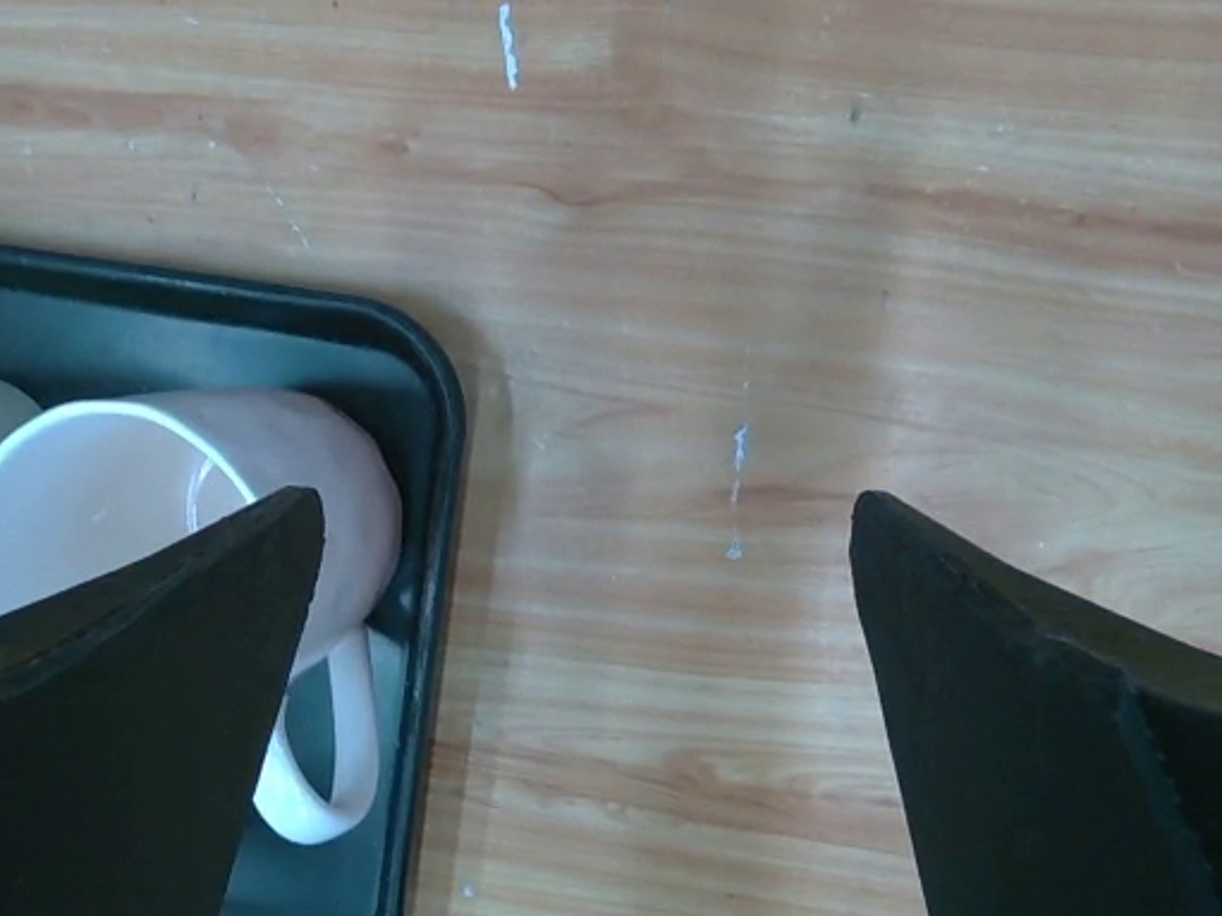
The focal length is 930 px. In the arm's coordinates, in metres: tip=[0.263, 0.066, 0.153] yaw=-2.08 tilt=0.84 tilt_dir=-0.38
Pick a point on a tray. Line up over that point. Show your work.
Tray: pixel (63, 326)
Going straight down, the gripper lands at: (664, 442)
Error right in the image: about -0.206 m
Error up in the image: about 0.037 m
Image right, in the arm's axes = (cos(yaw), sin(yaw)) = (cos(-2.08), sin(-2.08)) = (-0.487, -0.873)
Image up, in the arm's axes = (-sin(yaw), cos(yaw)) = (0.873, -0.487)
Move = error right * image right + error up * image up = -0.206 * (-0.487, -0.873) + 0.037 * (0.873, -0.487) = (0.133, 0.162) m
Goal = tip + move = (0.263, 0.066) + (0.133, 0.162) = (0.396, 0.228) m
Length of the move = sqrt(0.133^2 + 0.162^2) = 0.210 m
Already lined up (within 0.02 m)? 0.210 >= 0.02, so no
